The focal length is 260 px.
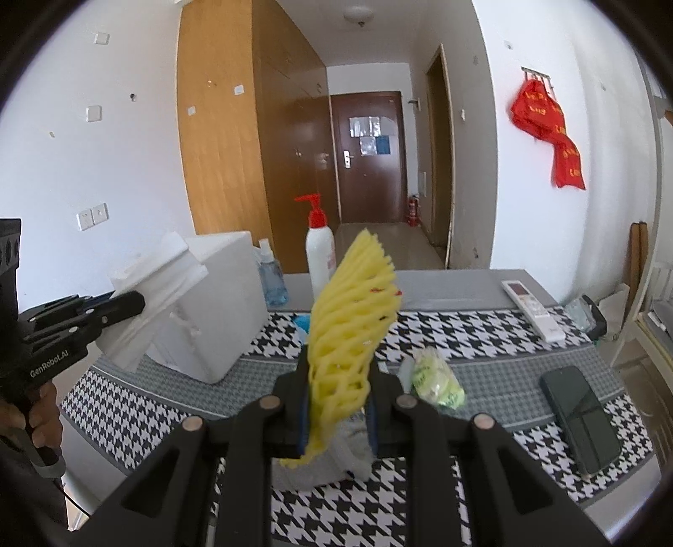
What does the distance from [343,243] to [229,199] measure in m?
1.807

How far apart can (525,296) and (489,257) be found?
3.371ft

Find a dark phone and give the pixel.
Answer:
[583, 417]

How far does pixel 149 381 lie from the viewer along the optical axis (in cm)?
30.7

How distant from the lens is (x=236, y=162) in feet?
4.265

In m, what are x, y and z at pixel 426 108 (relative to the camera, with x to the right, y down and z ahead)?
(0.997, -1.972, 2.235)

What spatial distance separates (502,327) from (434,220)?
8.361 ft

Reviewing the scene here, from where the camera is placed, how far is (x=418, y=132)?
2.915m

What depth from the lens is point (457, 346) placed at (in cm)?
33.7

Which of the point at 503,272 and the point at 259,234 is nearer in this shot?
the point at 503,272

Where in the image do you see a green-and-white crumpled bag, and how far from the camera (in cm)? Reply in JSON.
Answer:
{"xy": [438, 381], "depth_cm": 24.8}

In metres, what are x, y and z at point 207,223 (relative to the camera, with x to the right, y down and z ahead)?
(-0.849, -0.418, 1.516)

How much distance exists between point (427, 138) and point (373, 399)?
3.064m

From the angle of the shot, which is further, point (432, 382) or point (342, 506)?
point (432, 382)

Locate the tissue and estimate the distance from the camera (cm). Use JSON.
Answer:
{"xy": [156, 295], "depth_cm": 16.9}

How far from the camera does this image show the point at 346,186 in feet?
11.974

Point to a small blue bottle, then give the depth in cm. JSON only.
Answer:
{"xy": [271, 282], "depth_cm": 46.9}

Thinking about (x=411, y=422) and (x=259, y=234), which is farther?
(x=259, y=234)

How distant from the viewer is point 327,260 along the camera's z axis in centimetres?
40.4

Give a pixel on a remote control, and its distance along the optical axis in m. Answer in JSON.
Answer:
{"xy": [532, 303], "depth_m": 0.363}

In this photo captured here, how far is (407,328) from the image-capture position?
0.387 metres

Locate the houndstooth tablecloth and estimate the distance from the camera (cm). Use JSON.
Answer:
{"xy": [484, 333], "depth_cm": 35.1}

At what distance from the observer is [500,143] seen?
94.5cm
